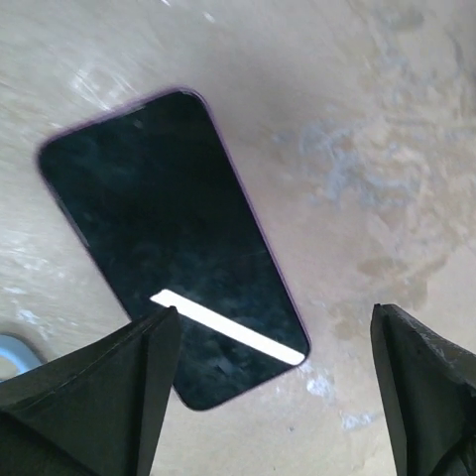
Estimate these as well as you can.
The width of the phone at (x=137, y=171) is 2.7in.
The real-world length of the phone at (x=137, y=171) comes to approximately 5.6in.
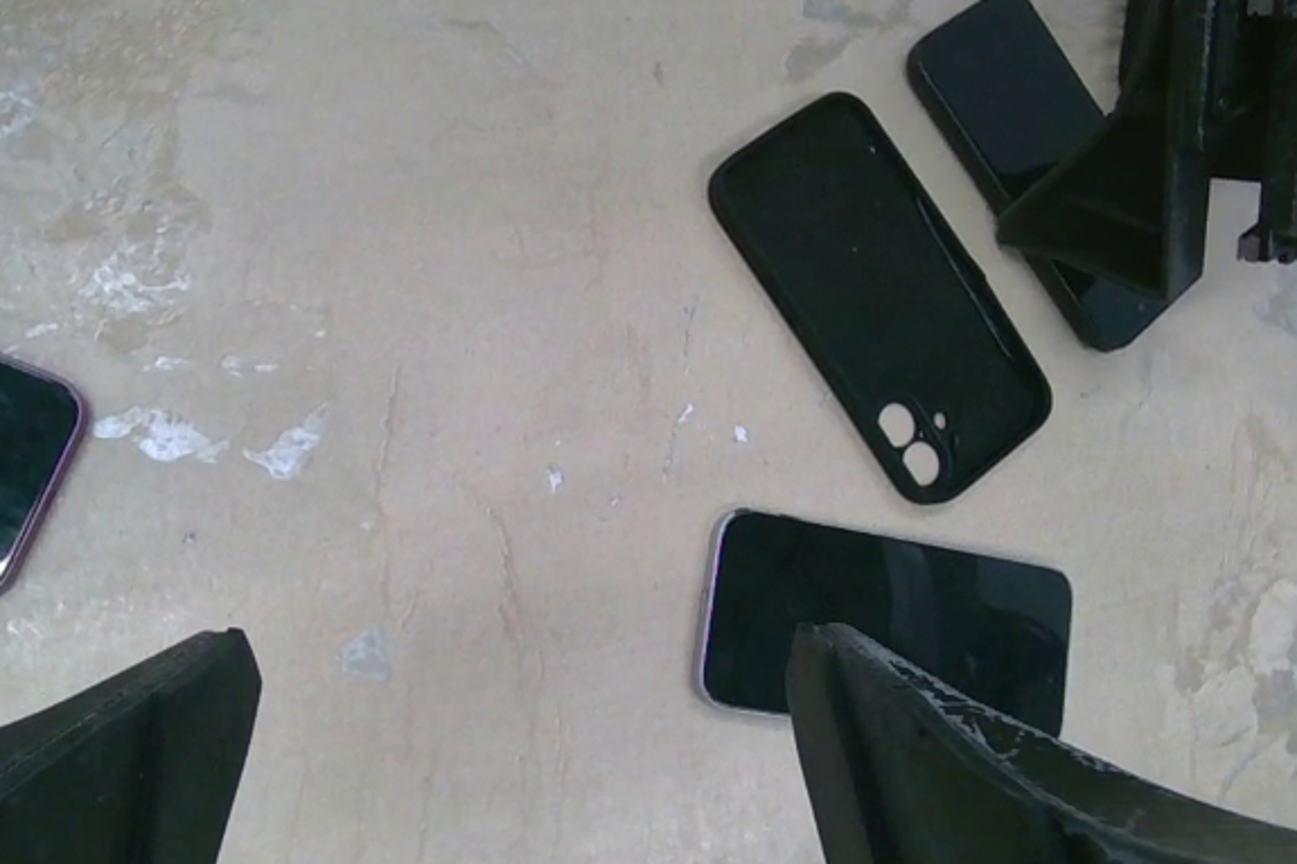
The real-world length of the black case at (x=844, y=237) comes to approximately 6.0in.
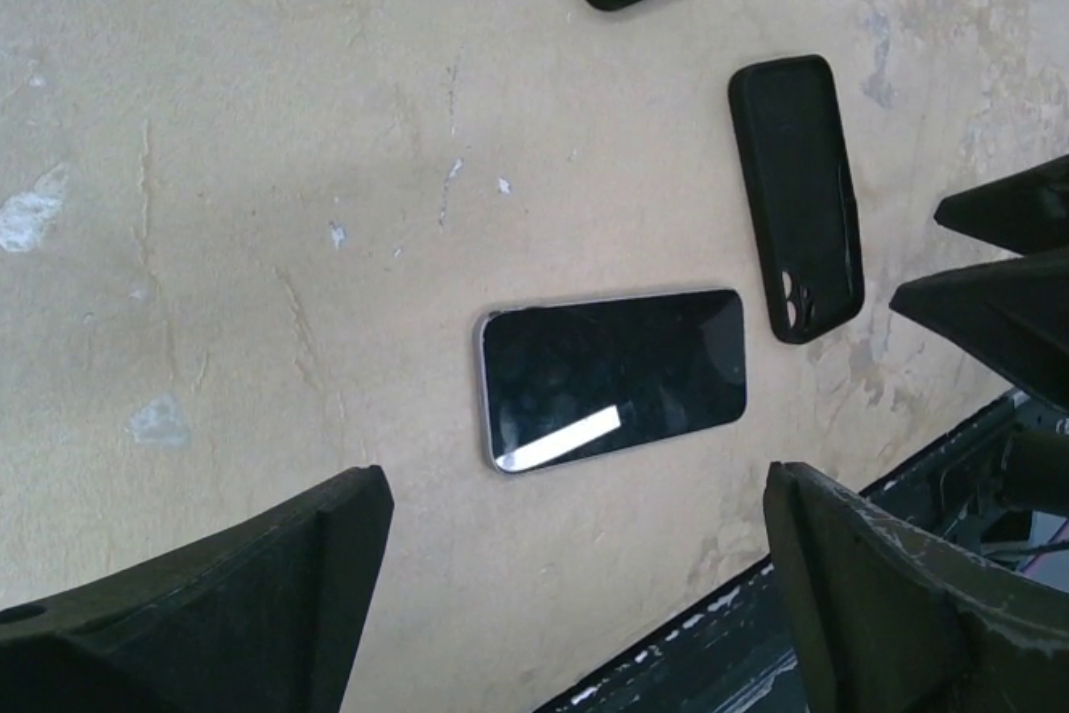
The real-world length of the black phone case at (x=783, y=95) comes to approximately 6.0in.
